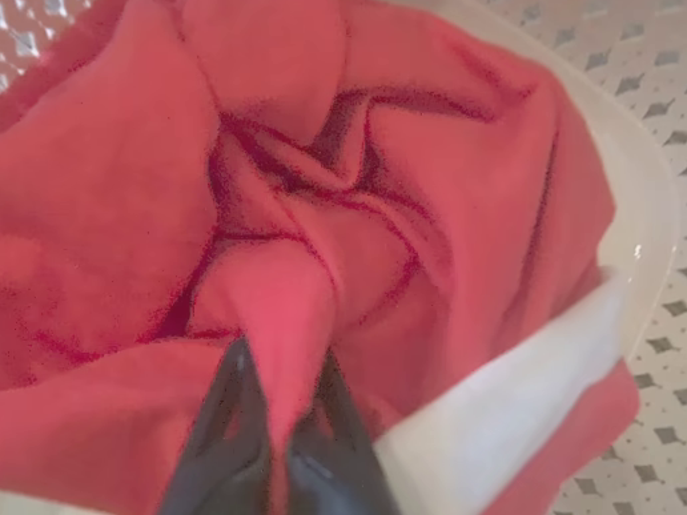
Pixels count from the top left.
Prompt: What depth does the camera see the spot at pixel (626, 482) at?
Response: around 0.18 m

Prompt: Along the viewing direction, how far away is the spot at pixel (654, 112)?
Response: around 0.17 m

Prompt: Depth-wise, how much farther is the spot at pixel (637, 152) than the spot at pixel (562, 5)?
Response: around 0.03 m

